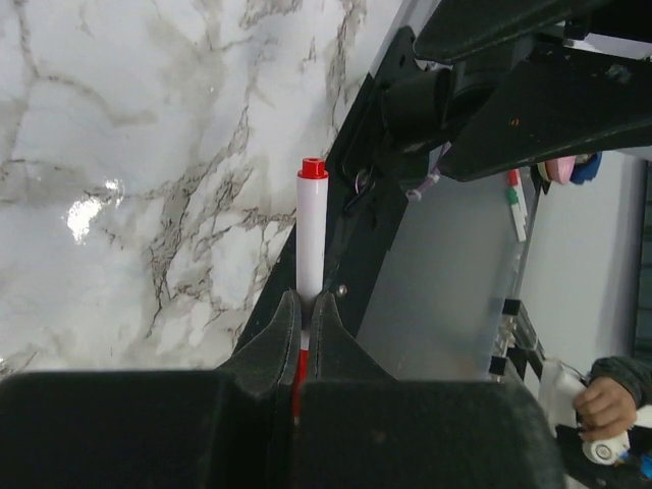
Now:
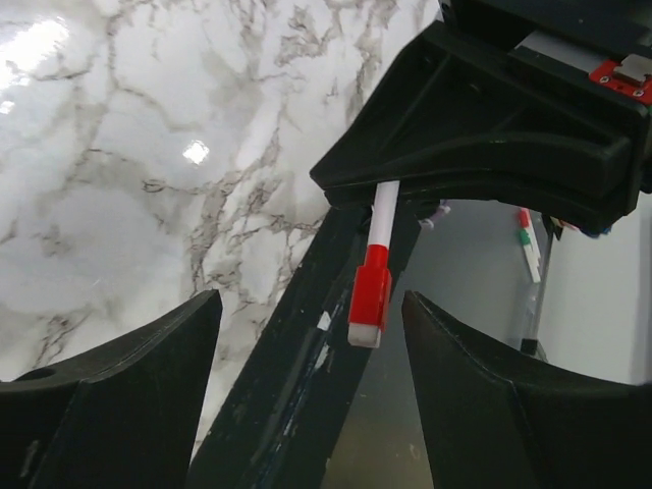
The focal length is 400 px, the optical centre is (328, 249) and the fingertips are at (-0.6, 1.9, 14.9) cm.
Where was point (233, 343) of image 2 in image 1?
[207, 356]
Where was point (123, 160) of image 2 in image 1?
[56, 169]
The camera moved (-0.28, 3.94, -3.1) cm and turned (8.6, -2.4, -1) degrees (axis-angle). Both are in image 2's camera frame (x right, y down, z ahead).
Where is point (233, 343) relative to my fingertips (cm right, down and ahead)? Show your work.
Same point in image 1: (207, 356)
Lens distortion: small
Without the rotation = (207, 356) rotated by (-8.6, 2.4, 1) degrees = (217, 420)
Parallax in y = 420 - 343 = 77 px
Pixels from centre = 420 - 249 = 171 px
Depth = (focal length * move down - pixels from centre * move ahead) / parallax = (400 * 3.94 - 171 * (-3.1)) / 77 = (1576 - (-530.1)) / 77 = 2106.1 / 77 = 27.4 cm
Right of the camera = (x - centre x) * depth / focal length = (233 - 328) * 27.4 / 400 = -6.5 cm
Down from the camera = (y - centre y) * depth / focal length = (343 - 249) * 27.4 / 400 = 6.4 cm
From the fingertips = (right, down, depth) - fingertips = (-6.5, 6.4, 27.4) - (-0.6, 1.9, 14.9) = (-5.9, 4.5, 12.5) cm
Between the fingers? no
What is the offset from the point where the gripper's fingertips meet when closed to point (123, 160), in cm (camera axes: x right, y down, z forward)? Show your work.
Same point in image 1: (56, 169)
Lens distortion: small
Without the rotation = (56, 169) rotated by (-8.6, 2.4, 1) degrees = (85, 227)
Parallax in y = 227 - 160 = 67 px
Pixels from centre = 227 - 249 = -22 px
Depth = (focal length * move down - pixels from centre * move ahead) / parallax = (400 * 3.94 - (-22) * (-3.1)) / 67 = (1576 - 68.2) / 67 = 1507.8 / 67 = 22.5 cm
Right of the camera = (x - centre x) * depth / focal length = (123 - 328) * 22.5 / 400 = -11.5 cm
Down from the camera = (y - centre y) * depth / focal length = (160 - 249) * 22.5 / 400 = -5.0 cm
From the fingertips = (right, down, depth) - fingertips = (-11.5, -5.0, 22.5) - (-0.6, 1.9, 14.9) = (-10.9, -6.9, 7.6) cm
Between the fingers? no
